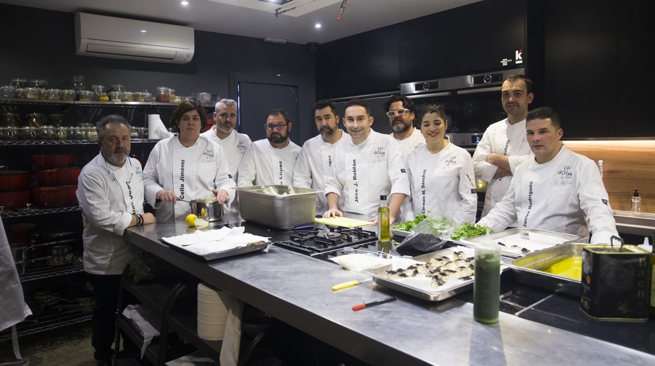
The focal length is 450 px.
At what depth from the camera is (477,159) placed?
3520 millimetres

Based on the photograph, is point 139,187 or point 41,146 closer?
point 139,187

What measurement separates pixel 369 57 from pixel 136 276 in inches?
153

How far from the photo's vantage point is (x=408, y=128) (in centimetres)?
400

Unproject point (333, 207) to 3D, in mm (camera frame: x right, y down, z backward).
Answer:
(46, 184, -3418)

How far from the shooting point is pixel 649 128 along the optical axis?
3.36m

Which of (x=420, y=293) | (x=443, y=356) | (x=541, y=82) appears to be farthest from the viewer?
(x=541, y=82)

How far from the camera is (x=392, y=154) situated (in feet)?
11.2

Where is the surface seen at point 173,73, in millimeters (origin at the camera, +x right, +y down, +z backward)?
(-1794, -1274, -5270)

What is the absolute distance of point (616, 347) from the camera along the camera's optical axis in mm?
1071

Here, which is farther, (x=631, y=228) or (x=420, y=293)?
(x=631, y=228)

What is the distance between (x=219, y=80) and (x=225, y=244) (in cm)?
398

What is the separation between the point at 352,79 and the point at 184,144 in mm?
2802

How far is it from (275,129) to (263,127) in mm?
2066

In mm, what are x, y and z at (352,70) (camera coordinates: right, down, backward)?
(317, -1432, -5754)

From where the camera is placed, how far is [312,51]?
625cm

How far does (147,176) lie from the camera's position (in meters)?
3.57

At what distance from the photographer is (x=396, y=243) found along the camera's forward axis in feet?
6.99

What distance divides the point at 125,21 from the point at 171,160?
1.96 meters

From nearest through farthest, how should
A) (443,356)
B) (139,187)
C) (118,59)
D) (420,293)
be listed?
1. (443,356)
2. (420,293)
3. (139,187)
4. (118,59)

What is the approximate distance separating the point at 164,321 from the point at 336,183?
182 centimetres

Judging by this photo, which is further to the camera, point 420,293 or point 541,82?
point 541,82

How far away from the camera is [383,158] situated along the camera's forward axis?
11.4 feet
